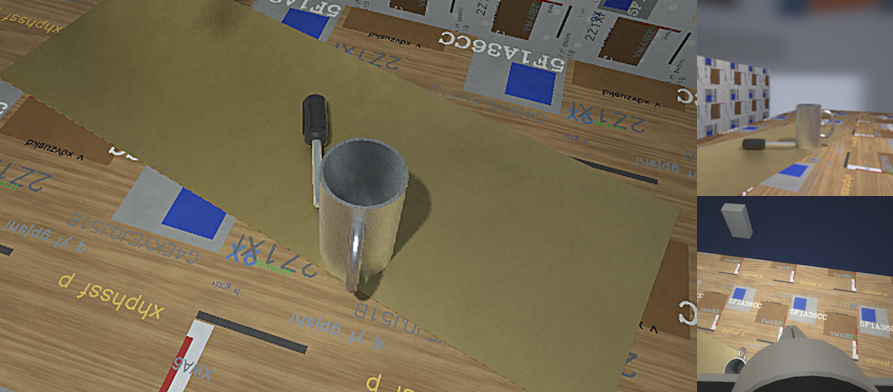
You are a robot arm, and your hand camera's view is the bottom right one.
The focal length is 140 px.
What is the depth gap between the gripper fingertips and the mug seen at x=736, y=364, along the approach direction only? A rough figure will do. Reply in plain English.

29 centimetres.

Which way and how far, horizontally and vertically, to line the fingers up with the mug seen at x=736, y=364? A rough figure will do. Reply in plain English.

Adjust 17 centimetres to the left and 24 centimetres down.

